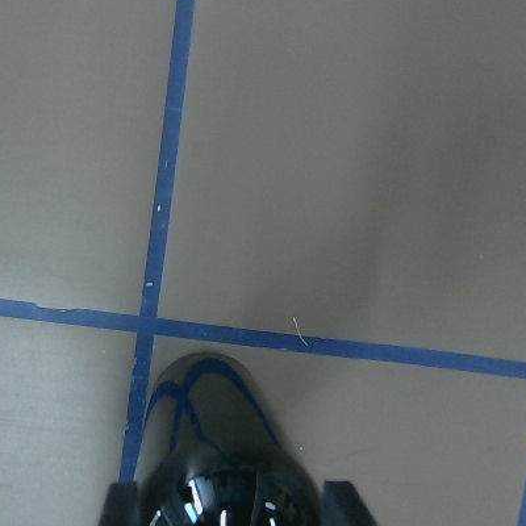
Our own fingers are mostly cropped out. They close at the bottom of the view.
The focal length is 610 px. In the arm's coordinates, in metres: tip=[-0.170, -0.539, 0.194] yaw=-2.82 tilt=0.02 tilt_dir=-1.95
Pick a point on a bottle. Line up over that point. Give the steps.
Bottle: pixel (229, 505)
Spot straight below the gripper: (219, 464)
Gap right in the image ≈ 0.002 m
Gap up in the image ≈ -0.009 m
Image right, in the arm's axes = (cos(yaw), sin(yaw)) = (cos(-2.82), sin(-2.82)) = (-0.949, -0.316)
Image up, in the arm's axes = (-sin(yaw), cos(yaw)) = (0.316, -0.949)
Move = gap right × image right + gap up × image up = 0.002 × (-0.949, -0.316) + (-0.009) × (0.316, -0.949) = (-0.005, 0.008) m
New position = tip + move = (-0.170, -0.539) + (-0.005, 0.008) = (-0.175, -0.531) m
Length of the move = √((-0.005)² + 0.008²) = 0.009 m
Lined up before moving (within 0.02 m)? 0.009 < 0.02, so yes
